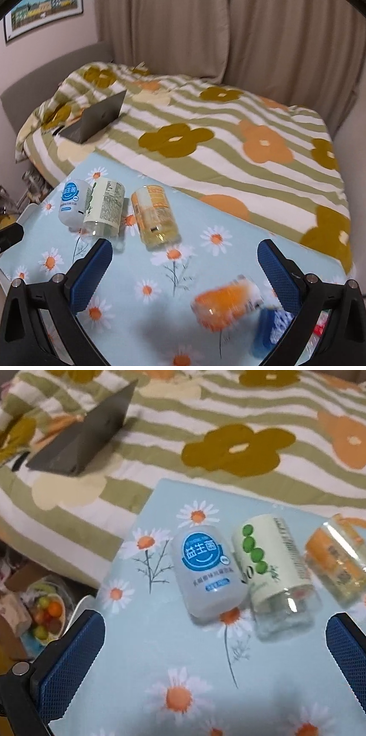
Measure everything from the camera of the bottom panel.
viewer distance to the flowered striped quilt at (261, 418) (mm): 762
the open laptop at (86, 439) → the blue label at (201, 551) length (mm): 535
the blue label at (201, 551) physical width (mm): 38
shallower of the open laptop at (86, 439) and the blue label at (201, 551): blue label
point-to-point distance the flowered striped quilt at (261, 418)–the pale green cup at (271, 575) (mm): 681
